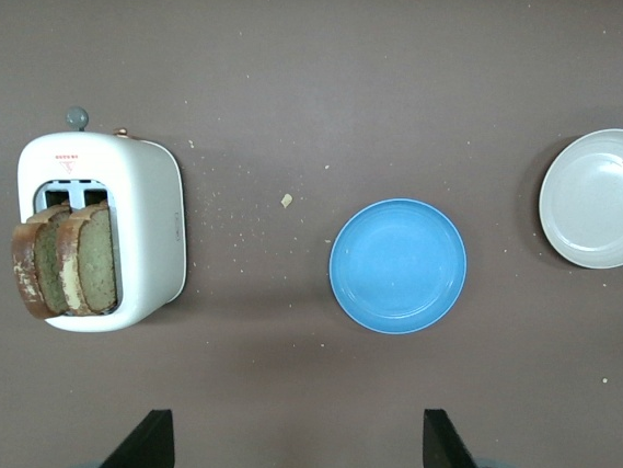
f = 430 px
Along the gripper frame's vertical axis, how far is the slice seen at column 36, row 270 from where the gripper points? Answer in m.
It's 0.030 meters up.
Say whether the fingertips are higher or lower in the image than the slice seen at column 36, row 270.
The fingertips are lower in the image.
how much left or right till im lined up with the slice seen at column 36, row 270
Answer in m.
About 0.263 meters to the left, I think.
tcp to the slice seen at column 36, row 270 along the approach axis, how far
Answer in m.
It's 0.234 meters.
